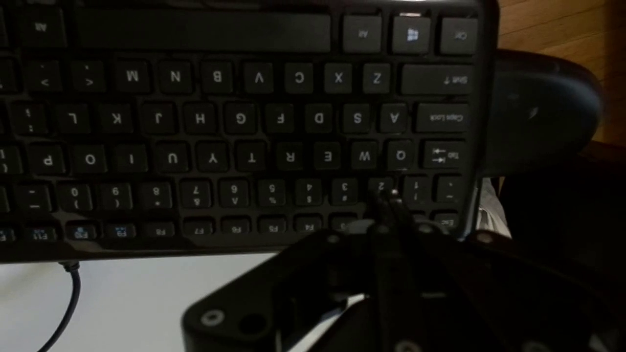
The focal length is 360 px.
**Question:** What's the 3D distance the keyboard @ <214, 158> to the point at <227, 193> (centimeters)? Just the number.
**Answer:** 1.9

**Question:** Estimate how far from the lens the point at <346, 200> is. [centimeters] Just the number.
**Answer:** 19.0

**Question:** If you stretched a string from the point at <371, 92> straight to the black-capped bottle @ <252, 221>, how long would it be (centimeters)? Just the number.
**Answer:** Not visible

